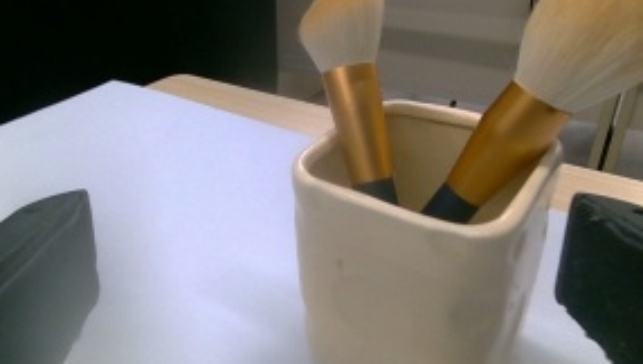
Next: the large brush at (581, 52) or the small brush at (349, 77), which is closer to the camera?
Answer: The large brush.
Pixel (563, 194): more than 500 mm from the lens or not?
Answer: No.
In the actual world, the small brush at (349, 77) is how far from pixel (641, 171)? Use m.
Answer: Around 1.478 m.
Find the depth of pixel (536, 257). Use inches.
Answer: Around 7.6 in.
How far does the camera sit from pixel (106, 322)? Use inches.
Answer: Around 10.2 in.
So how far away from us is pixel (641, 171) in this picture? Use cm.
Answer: Around 139.7 cm.
